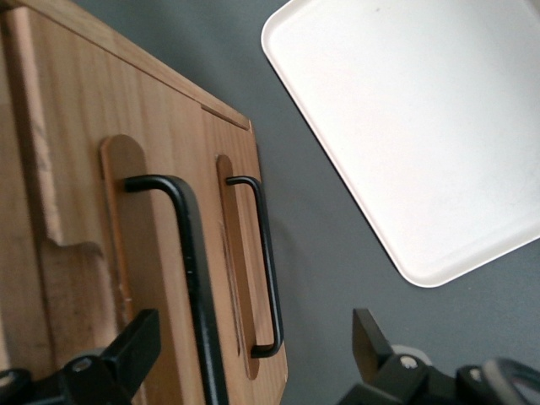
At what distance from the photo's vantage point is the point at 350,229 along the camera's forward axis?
40.2 cm

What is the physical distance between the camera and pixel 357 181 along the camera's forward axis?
1.295ft

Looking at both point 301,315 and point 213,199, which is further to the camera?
point 301,315

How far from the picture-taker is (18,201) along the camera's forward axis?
11.2 cm

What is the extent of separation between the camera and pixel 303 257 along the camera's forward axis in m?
0.419

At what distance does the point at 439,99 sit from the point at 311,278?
0.861 feet

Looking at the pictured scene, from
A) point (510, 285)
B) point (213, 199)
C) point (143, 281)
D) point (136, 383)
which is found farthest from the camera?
point (510, 285)

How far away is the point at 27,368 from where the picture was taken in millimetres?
106

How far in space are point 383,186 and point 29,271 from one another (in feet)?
1.159

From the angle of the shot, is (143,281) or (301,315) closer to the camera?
(143,281)

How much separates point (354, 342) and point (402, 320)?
0.301 m

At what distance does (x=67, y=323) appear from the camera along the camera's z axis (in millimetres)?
123

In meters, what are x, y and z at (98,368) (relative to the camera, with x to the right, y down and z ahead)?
(-0.053, 0.050, 0.097)

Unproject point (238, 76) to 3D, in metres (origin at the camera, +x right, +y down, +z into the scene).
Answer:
(-0.047, -0.166, 0.424)

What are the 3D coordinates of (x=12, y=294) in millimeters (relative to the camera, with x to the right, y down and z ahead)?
(-86, 30, 105)

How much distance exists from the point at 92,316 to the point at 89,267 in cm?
2.0

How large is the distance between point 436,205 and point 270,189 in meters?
0.200

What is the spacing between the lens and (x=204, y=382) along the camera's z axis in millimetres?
155

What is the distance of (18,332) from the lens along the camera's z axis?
105 mm

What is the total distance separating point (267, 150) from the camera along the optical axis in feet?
1.381

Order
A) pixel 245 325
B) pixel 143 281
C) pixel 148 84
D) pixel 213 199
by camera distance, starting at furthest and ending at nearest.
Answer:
pixel 245 325
pixel 213 199
pixel 148 84
pixel 143 281

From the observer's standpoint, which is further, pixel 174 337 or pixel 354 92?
pixel 354 92

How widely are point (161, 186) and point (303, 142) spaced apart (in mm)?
277
